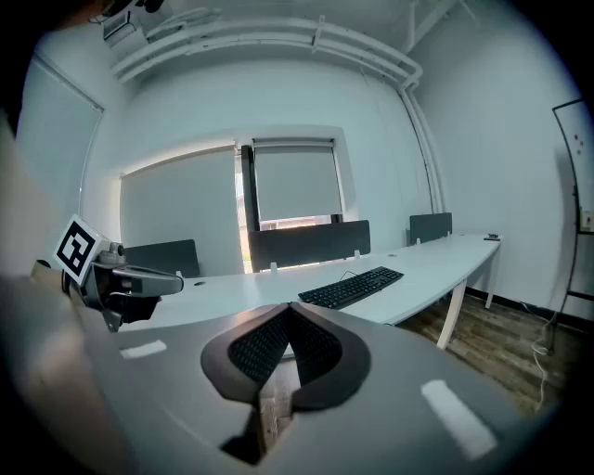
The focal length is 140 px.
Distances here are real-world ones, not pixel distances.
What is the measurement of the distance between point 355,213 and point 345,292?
714 millimetres

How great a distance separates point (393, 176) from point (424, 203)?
504mm

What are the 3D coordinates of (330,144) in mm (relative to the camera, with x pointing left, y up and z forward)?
(-314, 797, 1092)

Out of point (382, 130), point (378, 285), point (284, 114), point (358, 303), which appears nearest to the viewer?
point (358, 303)

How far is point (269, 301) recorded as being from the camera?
1.525 ft

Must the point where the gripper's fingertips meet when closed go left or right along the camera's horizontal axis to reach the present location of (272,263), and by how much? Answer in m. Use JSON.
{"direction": "left", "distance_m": 0.127}

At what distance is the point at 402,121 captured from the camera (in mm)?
1047

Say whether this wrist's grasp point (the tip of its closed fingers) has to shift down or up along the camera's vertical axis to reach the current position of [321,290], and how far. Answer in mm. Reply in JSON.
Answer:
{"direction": "down", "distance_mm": 145}

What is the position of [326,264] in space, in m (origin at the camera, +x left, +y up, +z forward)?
(-0.188, -0.186, 0.830)

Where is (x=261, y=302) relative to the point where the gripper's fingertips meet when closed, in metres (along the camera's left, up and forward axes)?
(0.111, -0.186, 0.346)

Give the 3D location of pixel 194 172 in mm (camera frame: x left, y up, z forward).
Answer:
(770, 477, 883)

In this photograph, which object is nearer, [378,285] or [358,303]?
[358,303]

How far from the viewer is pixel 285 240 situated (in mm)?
804

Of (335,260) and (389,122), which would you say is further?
(389,122)

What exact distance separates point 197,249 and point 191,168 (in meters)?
0.62

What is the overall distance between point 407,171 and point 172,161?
6.833ft

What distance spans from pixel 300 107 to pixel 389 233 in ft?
4.04

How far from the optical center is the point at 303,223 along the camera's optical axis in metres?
1.15

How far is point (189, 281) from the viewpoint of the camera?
689mm

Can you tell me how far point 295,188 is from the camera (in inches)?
42.22

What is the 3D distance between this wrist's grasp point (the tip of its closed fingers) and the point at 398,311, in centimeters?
38.4

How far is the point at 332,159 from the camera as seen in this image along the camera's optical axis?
111.9 centimetres

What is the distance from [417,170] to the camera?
1079 millimetres

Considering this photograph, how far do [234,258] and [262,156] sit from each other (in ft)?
2.68

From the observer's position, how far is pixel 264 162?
1025 mm

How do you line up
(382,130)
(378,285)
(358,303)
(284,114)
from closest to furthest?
(358,303), (378,285), (284,114), (382,130)
